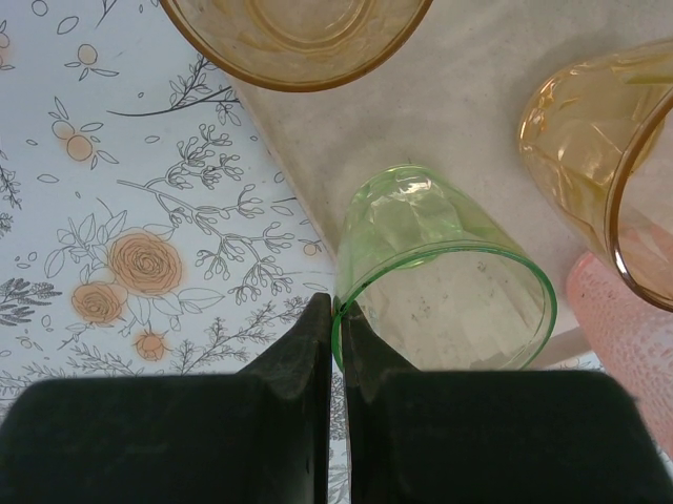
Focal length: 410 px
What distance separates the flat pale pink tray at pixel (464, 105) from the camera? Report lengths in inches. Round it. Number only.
7

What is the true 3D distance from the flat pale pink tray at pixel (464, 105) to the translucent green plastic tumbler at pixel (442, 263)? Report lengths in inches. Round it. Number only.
3

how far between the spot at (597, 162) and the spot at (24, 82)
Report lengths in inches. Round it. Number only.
9

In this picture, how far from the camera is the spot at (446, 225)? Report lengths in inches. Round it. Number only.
5

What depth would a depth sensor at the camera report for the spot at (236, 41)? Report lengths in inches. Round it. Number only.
7

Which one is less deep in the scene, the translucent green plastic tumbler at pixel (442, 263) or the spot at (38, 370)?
translucent green plastic tumbler at pixel (442, 263)

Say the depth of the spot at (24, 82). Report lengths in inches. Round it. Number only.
7

